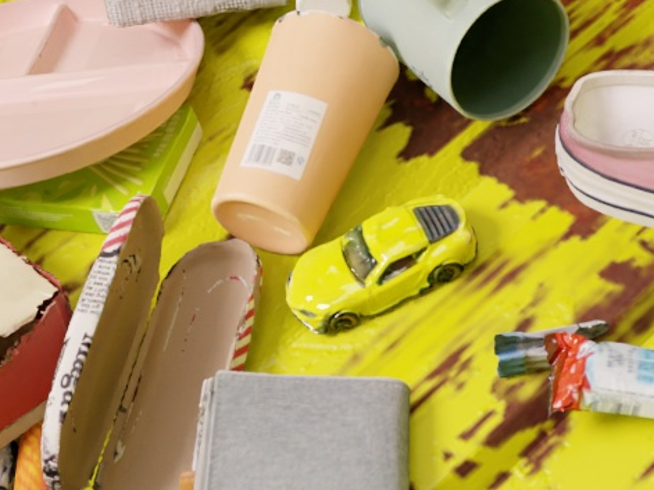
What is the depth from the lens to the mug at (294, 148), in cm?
71.2
